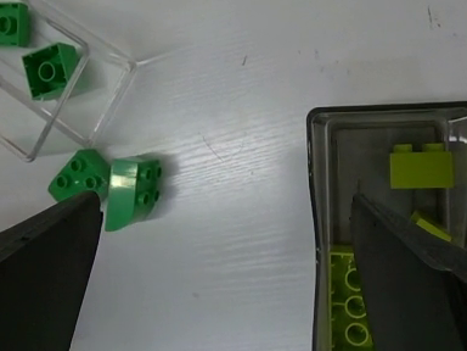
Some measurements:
Query: What's the minimum gripper opening that fits around the green square lego near (x=135, y=177)?
Result: 32 millimetres.
